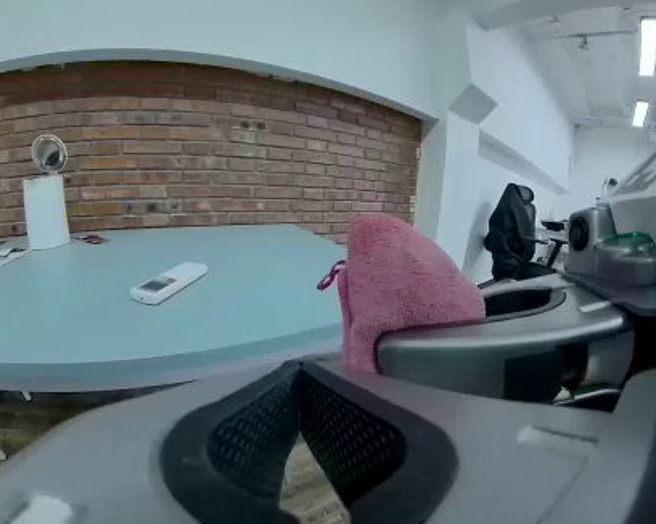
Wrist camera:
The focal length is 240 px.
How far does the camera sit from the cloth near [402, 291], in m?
It's about 0.112 meters away.

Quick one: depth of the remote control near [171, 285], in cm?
Its depth is about 35.6 centimeters.

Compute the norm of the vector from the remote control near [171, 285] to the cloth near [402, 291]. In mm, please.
Around 383 millimeters, point to point.

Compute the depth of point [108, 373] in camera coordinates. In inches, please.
Estimated at 7.8 inches.

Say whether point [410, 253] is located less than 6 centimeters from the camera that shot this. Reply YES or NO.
NO

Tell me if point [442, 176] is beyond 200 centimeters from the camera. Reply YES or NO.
NO

